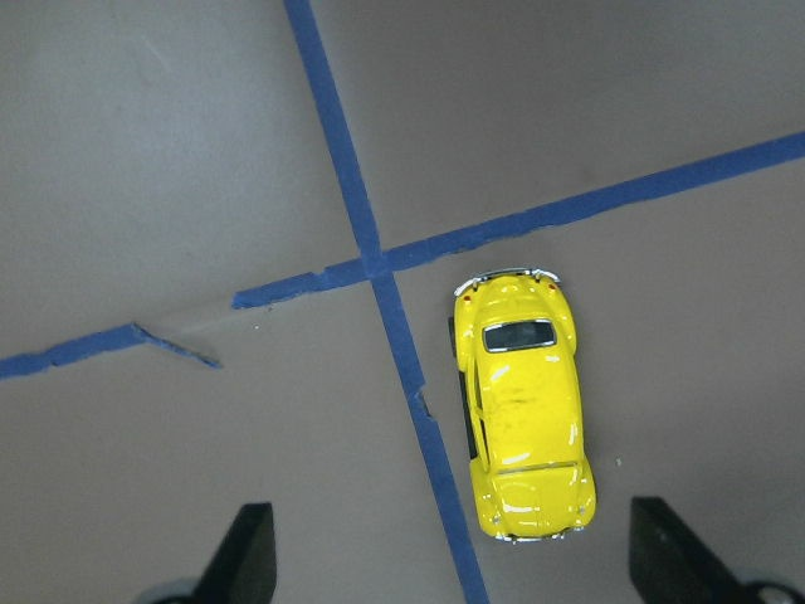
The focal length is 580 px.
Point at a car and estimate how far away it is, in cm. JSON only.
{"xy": [512, 327], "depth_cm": 21.3}
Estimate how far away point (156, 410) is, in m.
0.255
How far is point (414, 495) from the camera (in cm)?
25.3
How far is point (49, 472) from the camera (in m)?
0.261
